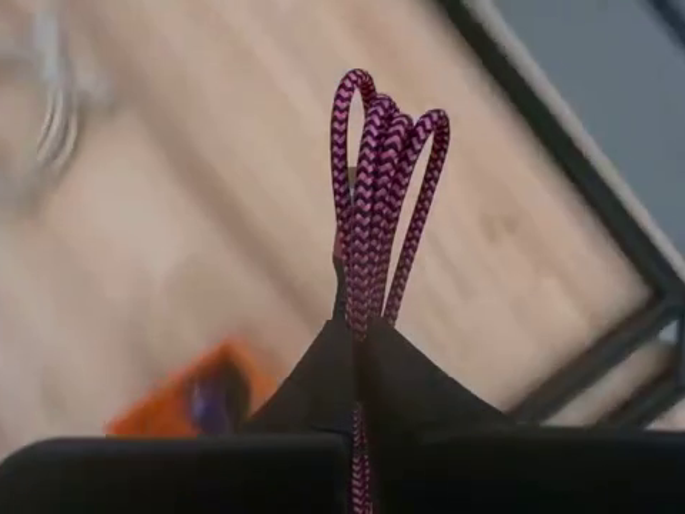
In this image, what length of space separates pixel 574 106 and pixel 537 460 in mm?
1581

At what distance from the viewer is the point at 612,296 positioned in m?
0.434

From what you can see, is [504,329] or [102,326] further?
[504,329]

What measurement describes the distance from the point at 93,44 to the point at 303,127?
0.203 m

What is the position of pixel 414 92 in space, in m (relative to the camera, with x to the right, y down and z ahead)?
(0.064, -0.149, 0.425)

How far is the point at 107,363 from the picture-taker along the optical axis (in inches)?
15.00

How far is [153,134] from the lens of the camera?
398mm

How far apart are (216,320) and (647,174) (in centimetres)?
145.3

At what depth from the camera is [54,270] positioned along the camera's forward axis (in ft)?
1.250

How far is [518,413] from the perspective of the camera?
0.408m

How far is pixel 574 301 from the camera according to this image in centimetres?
43.0

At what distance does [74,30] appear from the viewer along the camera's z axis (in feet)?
1.299

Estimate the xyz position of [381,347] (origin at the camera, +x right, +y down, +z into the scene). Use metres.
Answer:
(0.007, 0.017, 0.088)

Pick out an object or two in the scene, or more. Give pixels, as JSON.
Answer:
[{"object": "coiled pink braided cable", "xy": [381, 170]}]

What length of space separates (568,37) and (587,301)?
1278mm

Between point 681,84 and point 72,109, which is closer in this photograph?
point 72,109

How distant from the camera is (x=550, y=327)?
16.78 inches

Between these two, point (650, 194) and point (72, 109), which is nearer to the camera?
point (72, 109)
